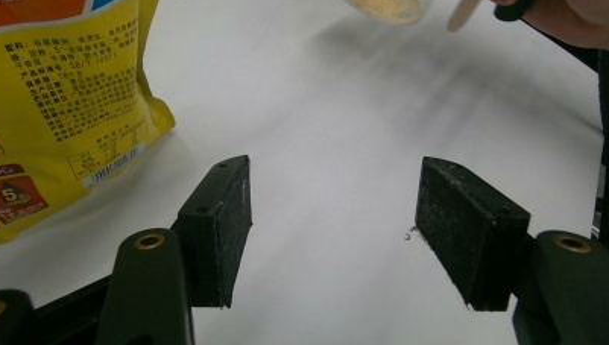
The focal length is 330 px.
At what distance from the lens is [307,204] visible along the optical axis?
20.4 centimetres

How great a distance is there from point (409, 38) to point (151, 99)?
10.29 inches

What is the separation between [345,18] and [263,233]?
0.748 feet

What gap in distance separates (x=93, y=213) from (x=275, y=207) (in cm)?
9.5

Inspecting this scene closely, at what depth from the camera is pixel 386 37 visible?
12.52 inches

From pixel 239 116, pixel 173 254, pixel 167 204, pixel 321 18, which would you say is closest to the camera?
pixel 173 254

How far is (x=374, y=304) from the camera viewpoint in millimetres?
185

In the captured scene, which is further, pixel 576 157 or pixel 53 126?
pixel 576 157

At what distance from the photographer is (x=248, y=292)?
169 millimetres

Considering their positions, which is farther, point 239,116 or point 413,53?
point 413,53

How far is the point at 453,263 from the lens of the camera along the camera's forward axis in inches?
3.38

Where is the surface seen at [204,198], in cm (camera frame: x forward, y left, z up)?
(8.0, 2.5, -0.6)

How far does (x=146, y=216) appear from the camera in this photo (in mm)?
172

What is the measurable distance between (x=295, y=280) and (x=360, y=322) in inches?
1.66

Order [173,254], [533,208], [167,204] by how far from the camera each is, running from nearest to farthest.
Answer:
[173,254], [167,204], [533,208]

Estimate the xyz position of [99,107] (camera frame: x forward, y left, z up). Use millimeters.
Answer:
(122, 77, 24)

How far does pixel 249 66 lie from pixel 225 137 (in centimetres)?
6.9

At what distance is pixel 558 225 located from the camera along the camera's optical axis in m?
0.261

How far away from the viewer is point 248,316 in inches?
6.41

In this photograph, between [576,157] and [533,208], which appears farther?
[576,157]

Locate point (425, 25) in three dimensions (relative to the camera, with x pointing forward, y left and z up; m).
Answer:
(0.346, -0.127, 0.154)

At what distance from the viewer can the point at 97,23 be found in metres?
0.100

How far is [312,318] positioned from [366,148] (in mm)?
124
